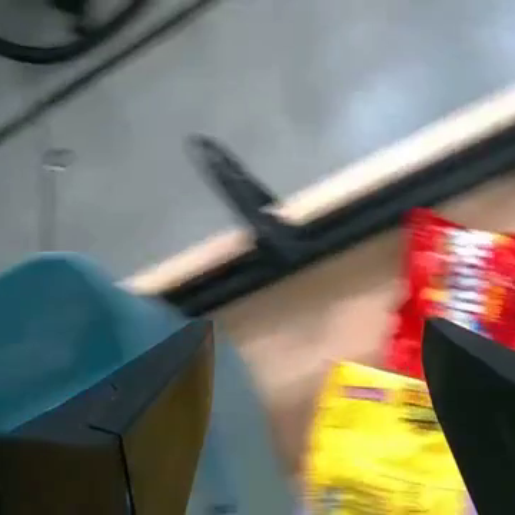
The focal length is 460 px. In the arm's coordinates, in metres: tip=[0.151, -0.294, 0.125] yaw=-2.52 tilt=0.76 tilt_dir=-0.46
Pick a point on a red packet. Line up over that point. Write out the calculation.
Red packet: at (465, 292)
Spot straight below the gripper: (410, 366)
Offset right in the picture ≈ 0.027 m
Offset up in the picture ≈ 0.032 m
Picture right, in the arm's axes = (cos(yaw), sin(yaw)) = (cos(-2.52), sin(-2.52)) = (-0.813, -0.582)
Picture up, in the arm's axes = (-sin(yaw), cos(yaw)) = (0.582, -0.813)
Move = offset right × picture right + offset up × picture up = 0.027 × (-0.813, -0.582) + 0.032 × (0.582, -0.813) = (-0.003, -0.042) m
Target = tip + move = (0.151, -0.294) + (-0.003, -0.042) = (0.148, -0.336) m
Length of the move = √((-0.003)² + (-0.042)²) = 0.042 m
Lined up to begin with (within 0.02 m)? 0.042 ≥ 0.02, so no
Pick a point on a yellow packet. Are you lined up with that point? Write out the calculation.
Yellow packet: at (378, 438)
Spot straight below the gripper: (410, 366)
Offset right in the picture ≈ -0.014 m
Offset up in the picture ≈ -0.031 m
Picture right, in the arm's axes = (cos(yaw), sin(yaw)) = (cos(-2.52), sin(-2.52)) = (-0.813, -0.582)
Picture up, in the arm's axes = (-sin(yaw), cos(yaw)) = (0.582, -0.813)
Move = offset right × picture right + offset up × picture up = -0.014 × (-0.813, -0.582) + (-0.031) × (0.582, -0.813) = (-0.007, 0.033) m
Target = tip + move = (0.151, -0.294) + (-0.007, 0.033) = (0.144, -0.261) m
Length of the move = √((-0.007)² + 0.033²) = 0.034 m
Lined up (within 0.02 m)? 0.034 ≥ 0.02, so no
